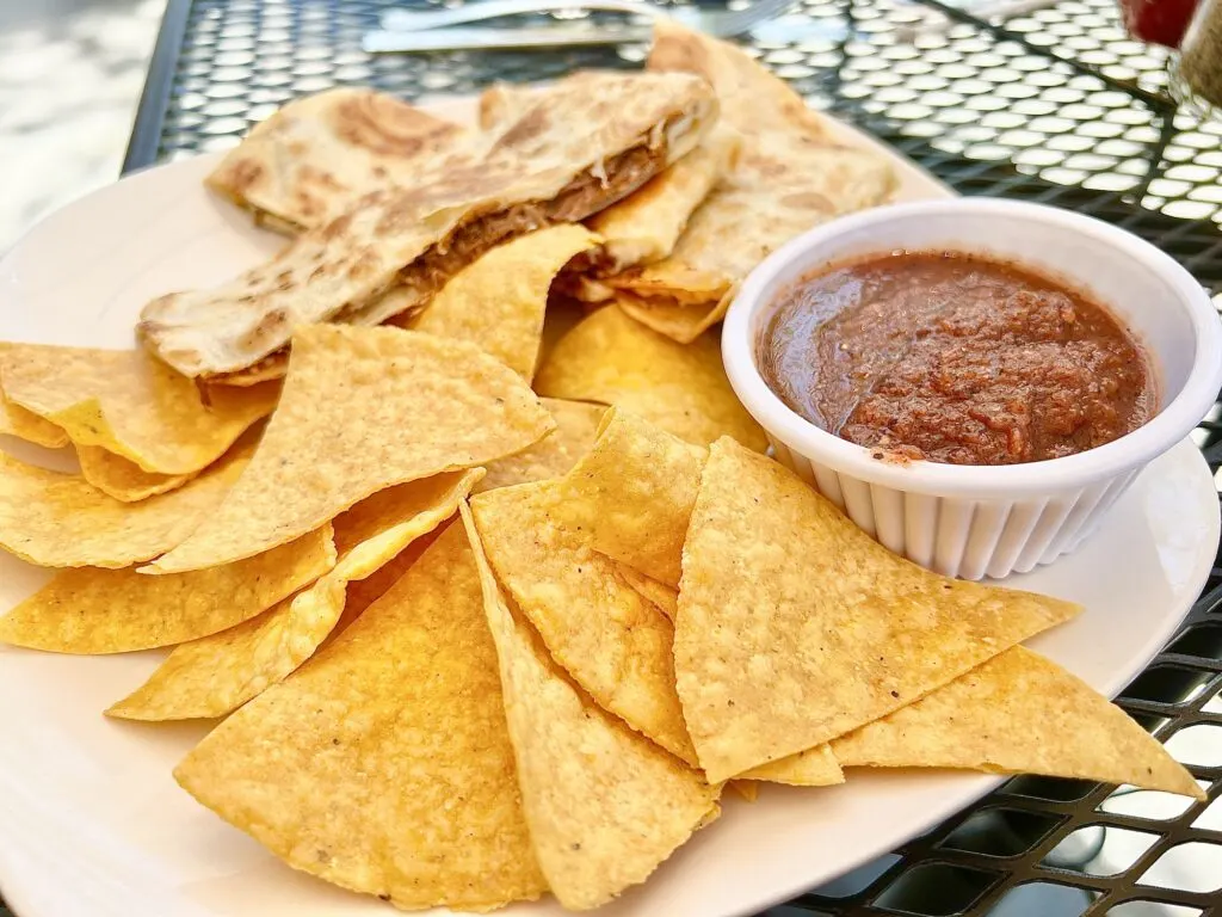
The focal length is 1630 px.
1. Between the tortilla chip near (362,431) and the metal utensil near (500,38), which is at greater depth?
metal utensil
2. The salsa and the quesadilla wedge near (442,220): which one is nearer to the camera?
salsa
3. How long is the quesadilla wedge near (442,220) please in millimeters? Leave out the unit.
125
4. What would a ruler say the salsa is, lengthwise in millimeters? Leave out the unit.
69
